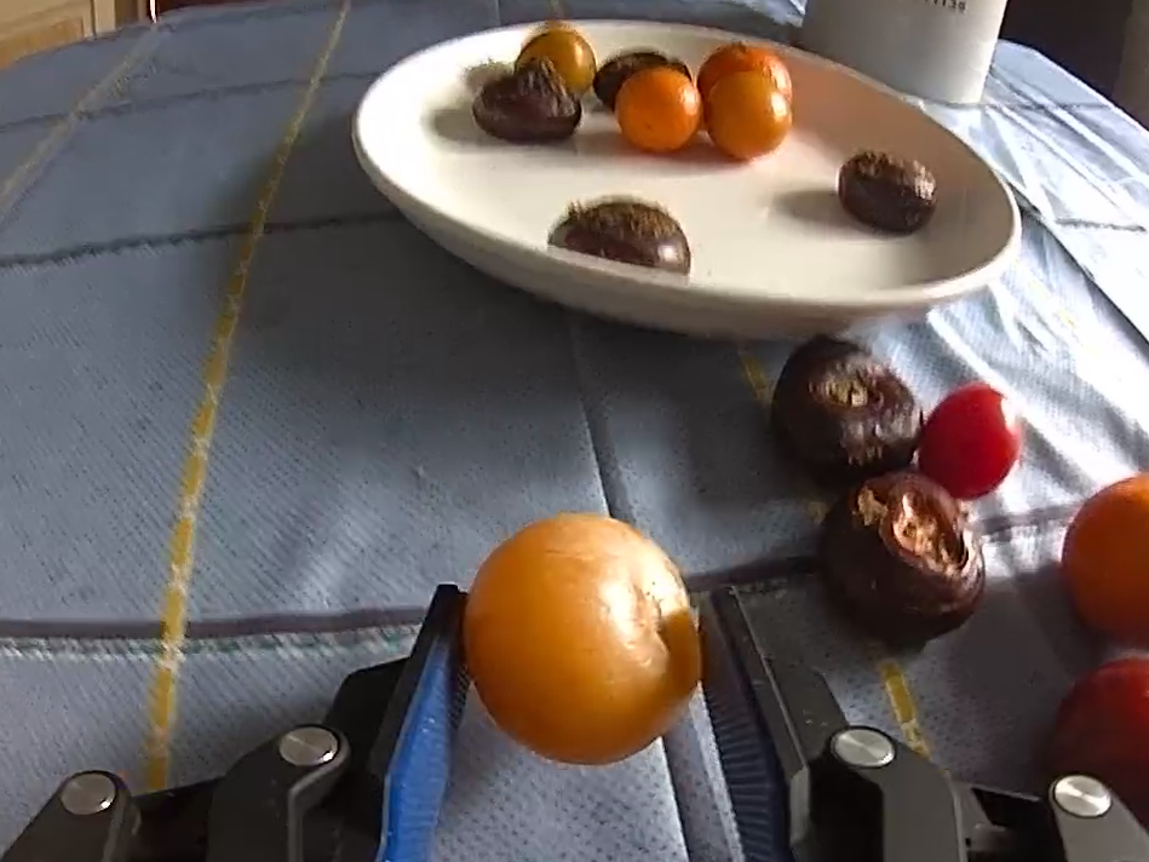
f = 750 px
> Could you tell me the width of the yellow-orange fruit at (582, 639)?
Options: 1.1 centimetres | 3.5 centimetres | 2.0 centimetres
3.5 centimetres
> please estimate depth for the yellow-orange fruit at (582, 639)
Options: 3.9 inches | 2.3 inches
3.9 inches
